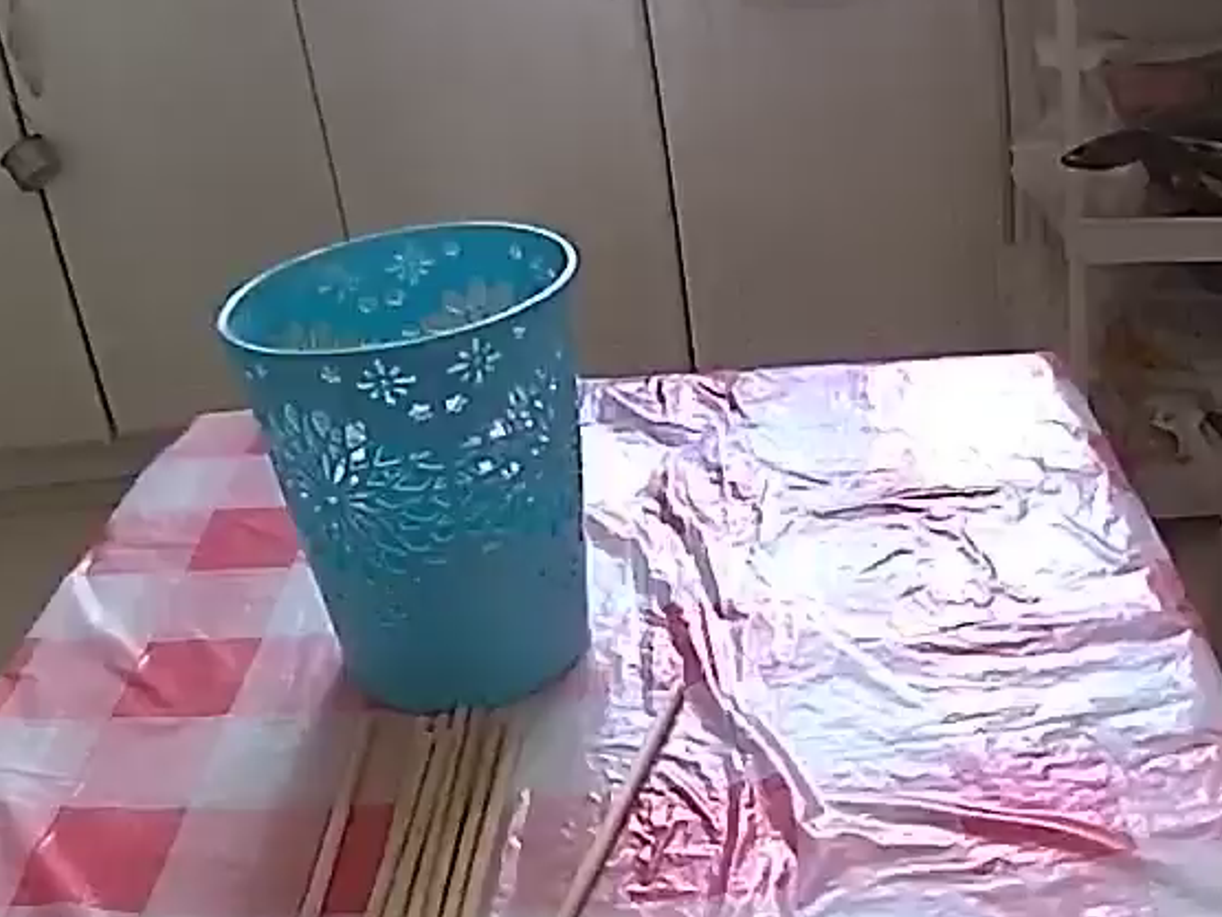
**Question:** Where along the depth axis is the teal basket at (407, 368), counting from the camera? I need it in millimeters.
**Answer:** 435 mm

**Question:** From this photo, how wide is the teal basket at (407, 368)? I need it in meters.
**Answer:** 0.108 m

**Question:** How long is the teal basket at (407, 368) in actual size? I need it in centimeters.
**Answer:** 19.4 cm

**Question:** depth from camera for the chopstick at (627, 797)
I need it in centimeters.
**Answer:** 45.6 cm

